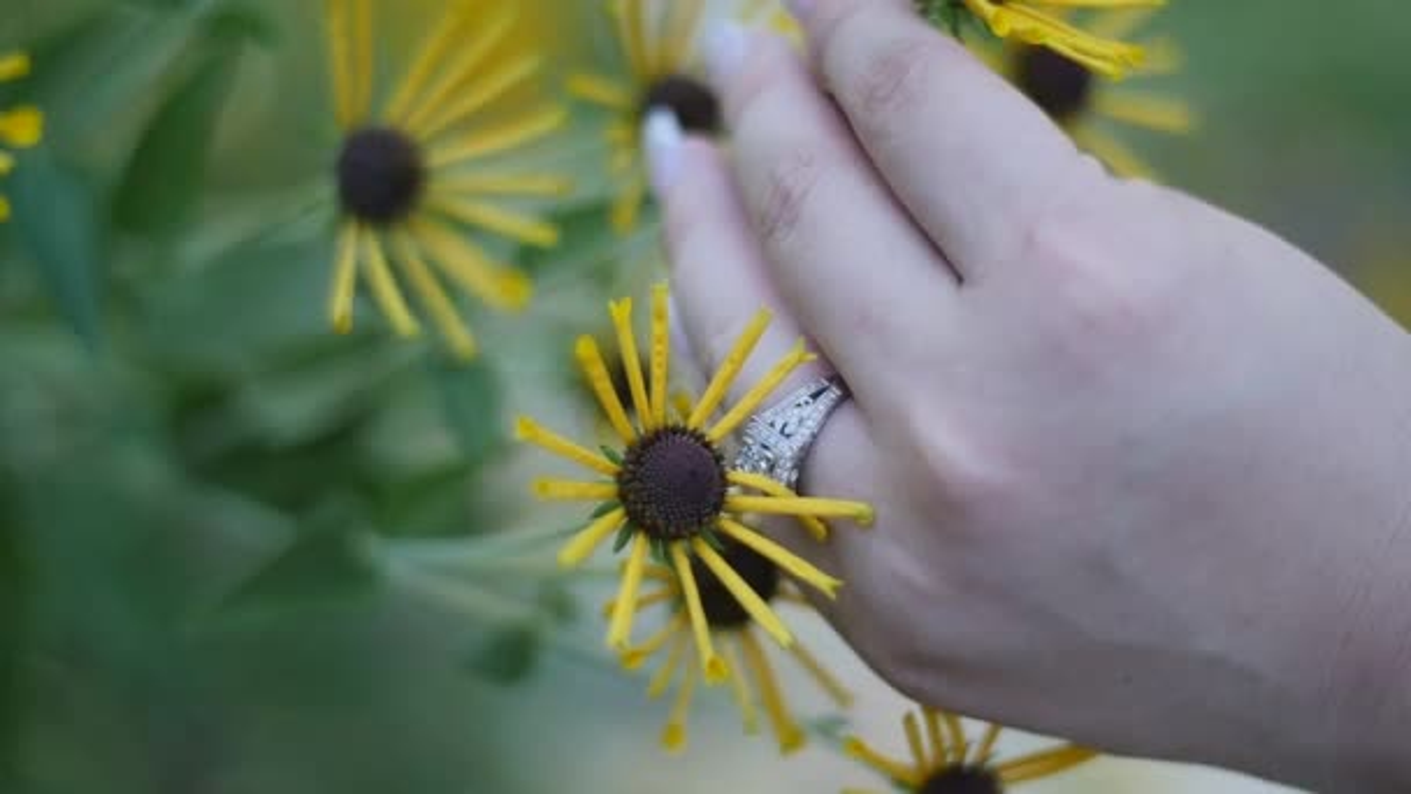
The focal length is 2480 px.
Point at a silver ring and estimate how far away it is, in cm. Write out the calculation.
Pixel: (790, 430)
Endpoints: (748, 472), (838, 377)
Size in pixels = sqrt((838 - 748)^2 + (472 - 377)^2) = 131 px
Real size ≈ 1.9 cm
Depth = focal length * real size / size in pixels = 2480 * 1.9 / 131 = 36.0 cm
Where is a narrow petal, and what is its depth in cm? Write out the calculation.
Pixel: (801, 507)
Endpoints: (727, 502), (873, 514)
Size in pixels = sqrt((873 - 727)^2 + (514 - 502)^2) = 146 px
Real size ≈ 2.1 cm
Depth = focal length * real size / size in pixels = 2480 * 2.1 / 146 = 35.7 cm
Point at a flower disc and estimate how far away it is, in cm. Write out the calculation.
Pixel: (671, 484)
Endpoints: (671, 428), (674, 539)
Size in pixels = sqrt((674 - 671)^2 + (539 - 428)^2) = 111 px
Real size ≈ 1.6 cm
Depth = focal length * real size / size in pixels = 2480 * 1.6 / 111 = 35.7 cm
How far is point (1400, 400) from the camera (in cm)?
34.7
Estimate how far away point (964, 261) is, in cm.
35.7
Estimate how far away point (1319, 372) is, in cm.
34.3
